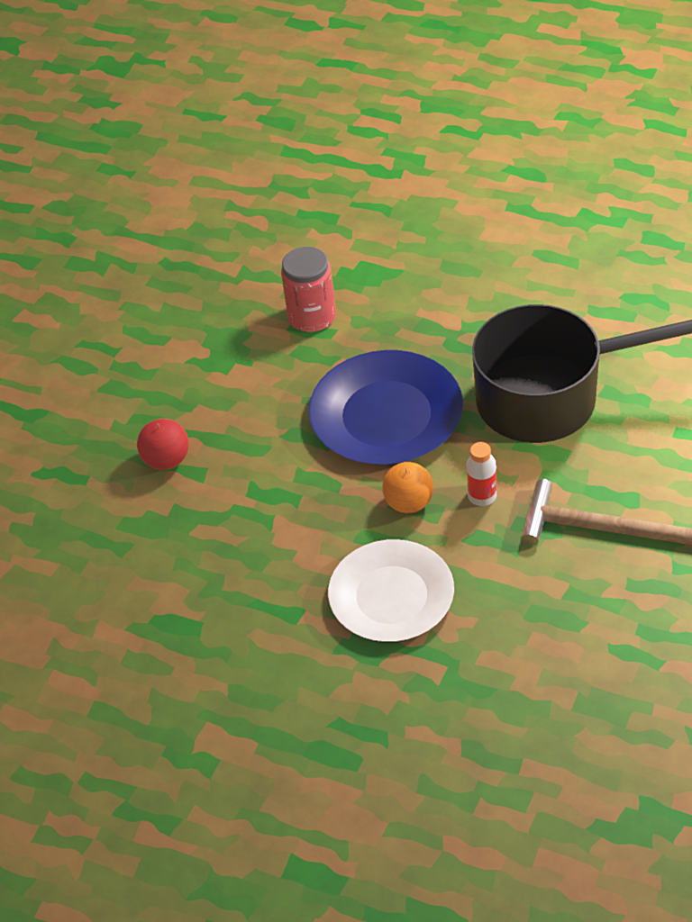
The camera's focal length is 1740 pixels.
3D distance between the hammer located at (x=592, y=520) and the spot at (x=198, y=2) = 1.60 m
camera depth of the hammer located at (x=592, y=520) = 2.63 m
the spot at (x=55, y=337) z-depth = 3.02 m
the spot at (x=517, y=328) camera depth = 2.84 m
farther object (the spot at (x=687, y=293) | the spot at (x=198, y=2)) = The spot at (x=198, y=2)
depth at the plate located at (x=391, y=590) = 2.60 m
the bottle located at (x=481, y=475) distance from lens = 2.64 m
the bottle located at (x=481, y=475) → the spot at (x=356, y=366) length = 0.36 m
